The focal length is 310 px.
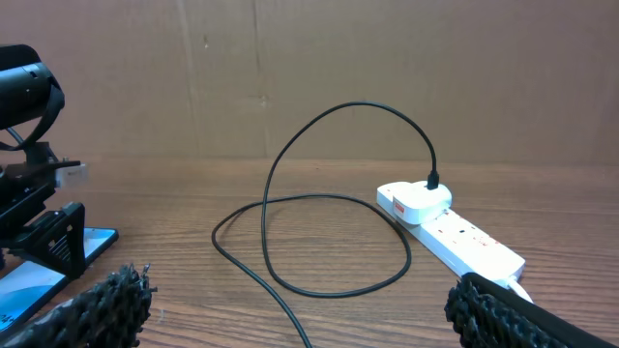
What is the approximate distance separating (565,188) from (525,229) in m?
0.163

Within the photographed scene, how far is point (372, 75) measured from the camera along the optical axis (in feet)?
1.838

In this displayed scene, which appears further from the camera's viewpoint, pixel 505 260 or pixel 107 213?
pixel 107 213

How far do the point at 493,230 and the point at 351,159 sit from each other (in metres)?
0.288

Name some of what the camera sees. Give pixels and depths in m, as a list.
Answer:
- socket (455, 232): 0.362 m
- brown cardboard wall (338, 68): 0.563 m

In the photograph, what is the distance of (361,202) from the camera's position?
480mm

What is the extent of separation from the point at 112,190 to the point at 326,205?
37.7cm

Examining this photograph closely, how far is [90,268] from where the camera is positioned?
1.213ft

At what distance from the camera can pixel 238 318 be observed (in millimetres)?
300

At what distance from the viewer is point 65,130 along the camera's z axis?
2.285 ft

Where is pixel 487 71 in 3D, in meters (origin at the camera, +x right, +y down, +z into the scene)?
(0.309, -0.173, 0.531)

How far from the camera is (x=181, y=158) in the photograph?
0.674 meters

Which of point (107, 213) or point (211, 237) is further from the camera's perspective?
point (107, 213)

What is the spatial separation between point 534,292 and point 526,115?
0.364 metres

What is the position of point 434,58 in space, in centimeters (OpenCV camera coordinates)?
(21.9, -19.6, 53.4)

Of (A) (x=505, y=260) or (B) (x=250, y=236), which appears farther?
(B) (x=250, y=236)

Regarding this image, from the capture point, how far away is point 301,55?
0.563 meters

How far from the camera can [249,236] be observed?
41.6cm
